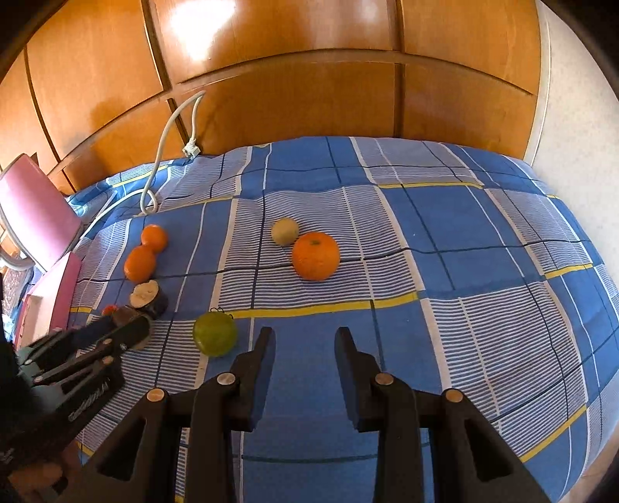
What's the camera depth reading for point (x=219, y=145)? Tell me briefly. The estimated depth of point (x=219, y=145) from the camera is 372mm.
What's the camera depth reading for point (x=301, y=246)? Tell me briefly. The estimated depth of point (x=301, y=246) from the camera is 184mm.
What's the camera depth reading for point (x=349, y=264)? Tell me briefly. The estimated depth of point (x=349, y=264) from the camera is 203mm.
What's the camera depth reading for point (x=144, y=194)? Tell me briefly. The estimated depth of point (x=144, y=194) from the camera is 244mm.
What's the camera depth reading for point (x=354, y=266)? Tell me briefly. The estimated depth of point (x=354, y=266) from the camera is 201mm.
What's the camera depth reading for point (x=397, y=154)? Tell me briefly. The estimated depth of point (x=397, y=154) from the camera is 311mm.
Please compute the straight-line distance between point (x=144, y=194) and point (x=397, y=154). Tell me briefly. Point (x=397, y=154) lies at a distance from point (x=144, y=194) of about 363mm.
